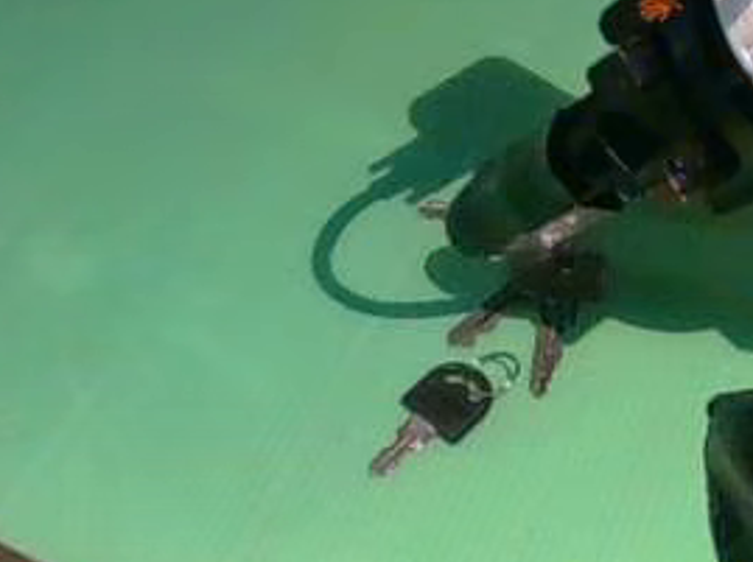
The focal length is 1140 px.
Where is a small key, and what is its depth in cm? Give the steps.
Pixel: (446, 404)
Edge pixels: (403, 396), (451, 443)
Apparent span = sqrt((451 - 403)^2 + (443 - 396)^2) = 67 px
True span: about 1.8 cm
Distance = focal length * true span / apparent span = 1140 * 1.8 / 67 = 30.6 cm
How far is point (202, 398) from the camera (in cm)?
31.4
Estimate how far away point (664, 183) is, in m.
0.254
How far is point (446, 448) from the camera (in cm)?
30.1
